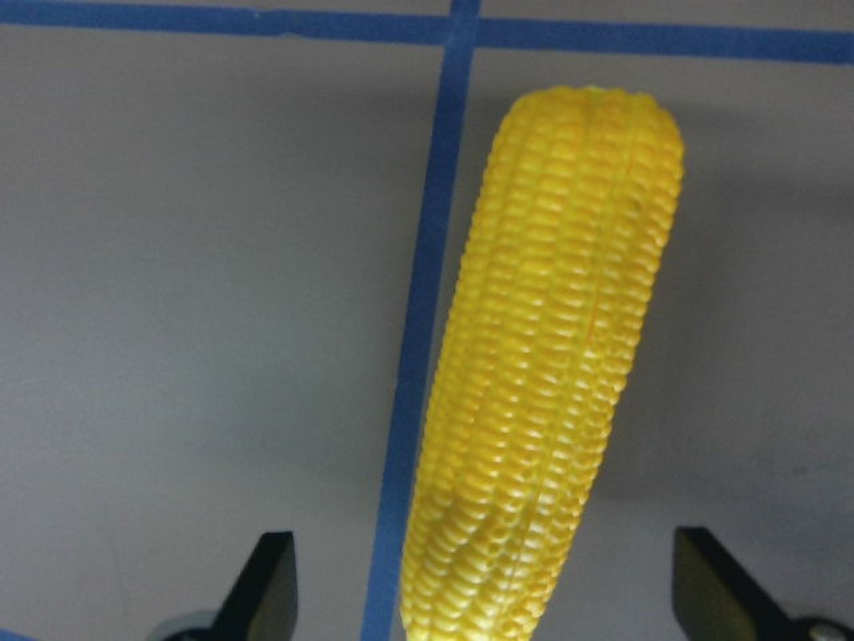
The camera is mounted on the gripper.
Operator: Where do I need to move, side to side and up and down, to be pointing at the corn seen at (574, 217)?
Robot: 0.024 m right and 0.084 m up.
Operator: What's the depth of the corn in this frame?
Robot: 0.157 m.
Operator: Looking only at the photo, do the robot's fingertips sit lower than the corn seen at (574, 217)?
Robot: Yes.
